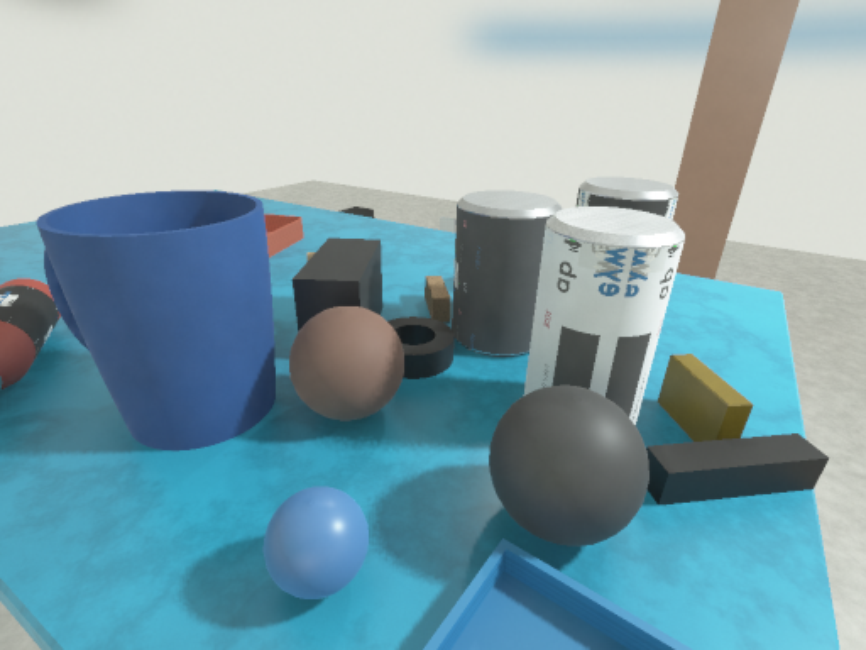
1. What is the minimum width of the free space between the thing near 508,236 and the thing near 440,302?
About 0.7 centimetres.
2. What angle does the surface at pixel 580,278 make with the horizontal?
About 90 deg.
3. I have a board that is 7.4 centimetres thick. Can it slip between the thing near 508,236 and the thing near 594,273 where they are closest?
No.
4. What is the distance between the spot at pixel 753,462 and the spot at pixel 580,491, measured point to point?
About 11.3 centimetres.
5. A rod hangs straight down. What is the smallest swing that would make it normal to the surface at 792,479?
About 90 deg.
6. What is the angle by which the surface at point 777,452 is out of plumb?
About 90 deg.
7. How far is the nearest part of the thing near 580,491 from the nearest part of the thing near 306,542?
About 5.5 centimetres.
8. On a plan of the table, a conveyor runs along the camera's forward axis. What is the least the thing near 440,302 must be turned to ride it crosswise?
About 82 deg.
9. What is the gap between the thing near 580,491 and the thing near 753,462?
About 2.1 centimetres.
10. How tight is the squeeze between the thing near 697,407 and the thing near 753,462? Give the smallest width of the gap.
About 0.7 centimetres.
